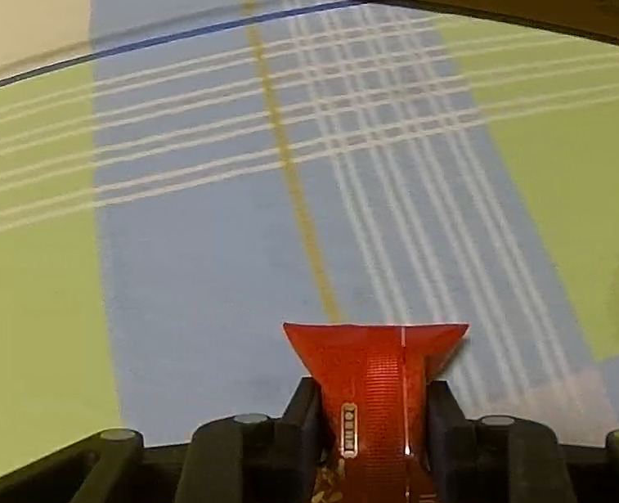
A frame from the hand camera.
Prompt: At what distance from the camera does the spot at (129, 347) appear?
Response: About 184 millimeters.

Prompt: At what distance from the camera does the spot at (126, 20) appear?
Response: About 245 millimeters.

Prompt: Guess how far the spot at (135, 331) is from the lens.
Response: About 186 millimeters.

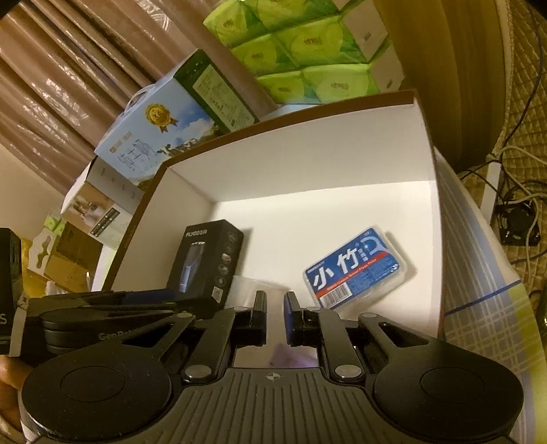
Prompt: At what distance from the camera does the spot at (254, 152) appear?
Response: About 282 millimeters.

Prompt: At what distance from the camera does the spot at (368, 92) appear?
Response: About 306 millimeters.

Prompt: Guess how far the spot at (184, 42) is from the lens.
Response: About 873 millimeters.

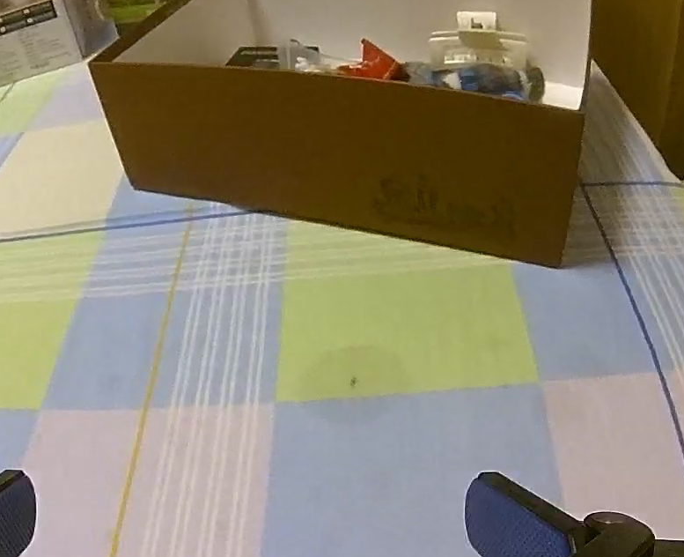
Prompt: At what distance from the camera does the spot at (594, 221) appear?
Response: About 444 millimeters.

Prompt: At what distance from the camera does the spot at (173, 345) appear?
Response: About 395 millimeters.

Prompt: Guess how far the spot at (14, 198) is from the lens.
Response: About 534 millimeters.

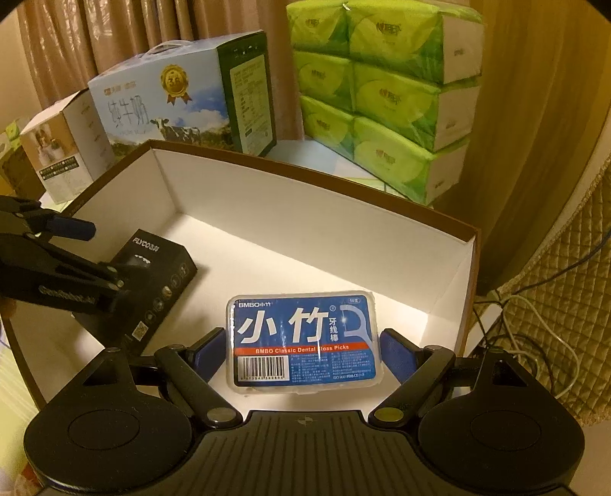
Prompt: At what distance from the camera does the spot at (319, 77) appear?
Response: About 346 millimeters.

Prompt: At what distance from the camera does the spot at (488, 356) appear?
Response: About 77 millimeters.

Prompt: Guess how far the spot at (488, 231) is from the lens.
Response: About 582 millimeters.

